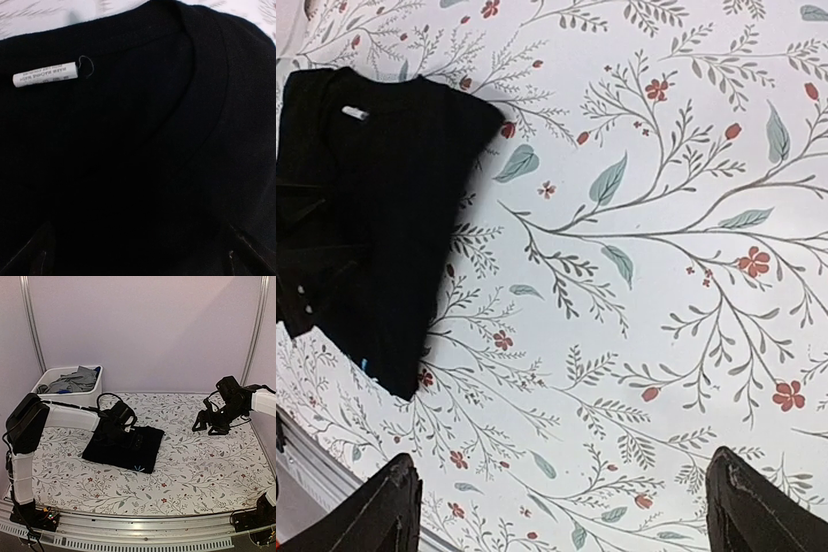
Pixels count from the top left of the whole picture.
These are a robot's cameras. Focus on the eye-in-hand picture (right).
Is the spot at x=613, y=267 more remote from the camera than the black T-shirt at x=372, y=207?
no

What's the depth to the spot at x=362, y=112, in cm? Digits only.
28.8

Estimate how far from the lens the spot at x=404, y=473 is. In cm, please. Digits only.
8.5

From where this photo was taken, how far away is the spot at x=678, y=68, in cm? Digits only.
18.6

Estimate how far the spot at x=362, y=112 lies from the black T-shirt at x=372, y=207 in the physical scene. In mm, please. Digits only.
87

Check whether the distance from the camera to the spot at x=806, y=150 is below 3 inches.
no

